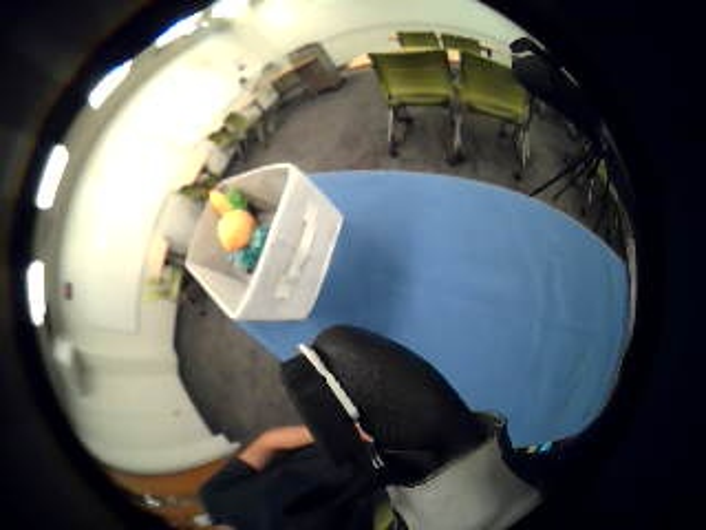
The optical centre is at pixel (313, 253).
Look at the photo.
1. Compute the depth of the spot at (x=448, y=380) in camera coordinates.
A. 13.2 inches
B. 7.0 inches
B
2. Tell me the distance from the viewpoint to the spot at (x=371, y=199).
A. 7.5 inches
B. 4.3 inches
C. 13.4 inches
C
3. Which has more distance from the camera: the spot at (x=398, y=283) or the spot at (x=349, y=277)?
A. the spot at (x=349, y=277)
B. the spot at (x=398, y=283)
A
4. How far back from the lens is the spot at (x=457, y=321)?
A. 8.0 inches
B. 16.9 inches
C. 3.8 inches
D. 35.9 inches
A
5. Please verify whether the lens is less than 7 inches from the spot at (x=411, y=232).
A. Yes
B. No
B
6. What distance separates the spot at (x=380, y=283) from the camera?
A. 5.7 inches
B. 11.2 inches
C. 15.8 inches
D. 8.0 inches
B
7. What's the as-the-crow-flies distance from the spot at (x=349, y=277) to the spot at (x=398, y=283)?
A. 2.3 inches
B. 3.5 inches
B
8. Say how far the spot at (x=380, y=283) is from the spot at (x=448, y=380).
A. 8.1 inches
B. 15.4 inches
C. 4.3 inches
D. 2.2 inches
A
